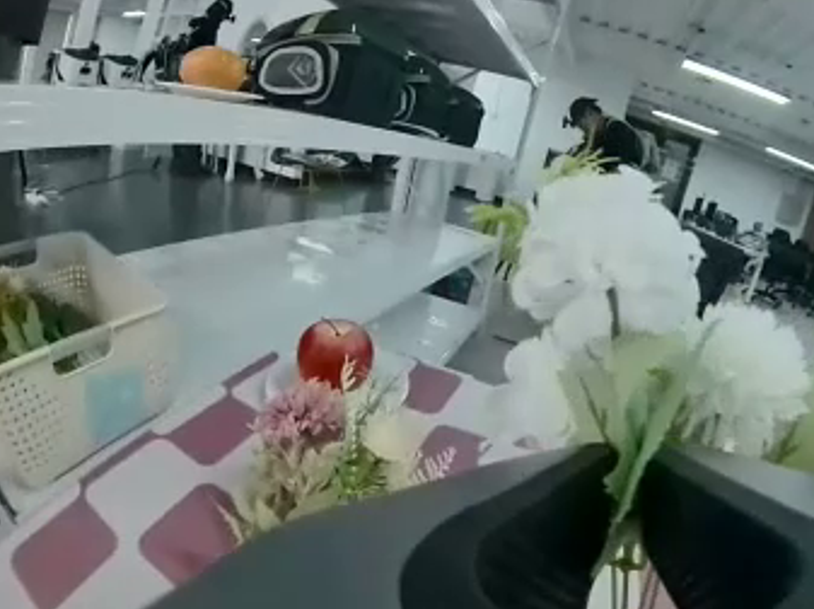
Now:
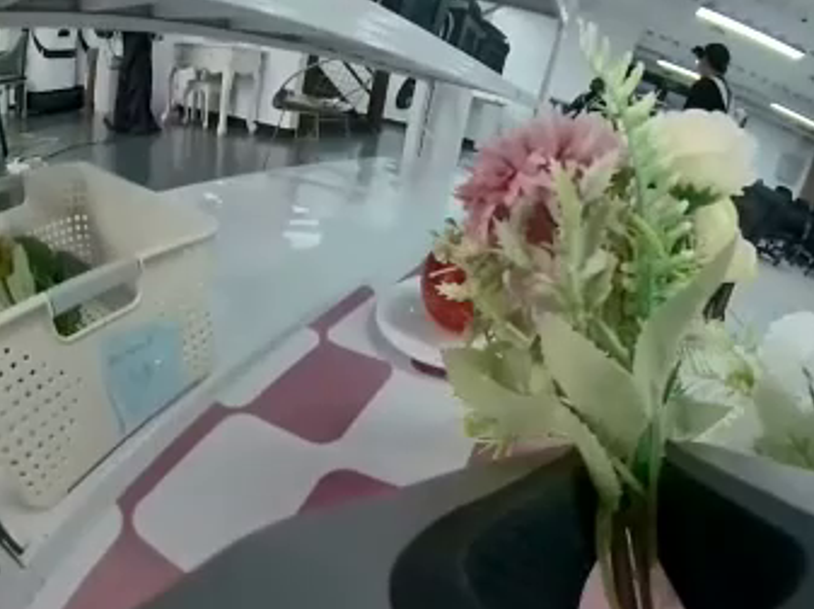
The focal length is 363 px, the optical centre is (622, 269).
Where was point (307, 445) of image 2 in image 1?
[196, 467]
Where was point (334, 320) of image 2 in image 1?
[241, 379]
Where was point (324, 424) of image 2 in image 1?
[211, 455]
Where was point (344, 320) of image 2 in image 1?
[247, 380]
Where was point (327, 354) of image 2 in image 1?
[228, 406]
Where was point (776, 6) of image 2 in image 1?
[760, 53]
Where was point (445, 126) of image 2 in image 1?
[430, 183]
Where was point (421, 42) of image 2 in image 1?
[358, 135]
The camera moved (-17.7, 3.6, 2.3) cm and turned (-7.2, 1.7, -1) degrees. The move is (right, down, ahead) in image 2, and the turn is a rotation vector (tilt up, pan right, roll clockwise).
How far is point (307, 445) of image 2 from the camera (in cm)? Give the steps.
Same point in image 1: (196, 467)
Lens distortion: too large to triangulate
Depth ~ 14.9 cm
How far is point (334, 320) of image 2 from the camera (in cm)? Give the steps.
Same point in image 1: (241, 379)
Lens distortion: too large to triangulate
Depth ~ 24.6 cm
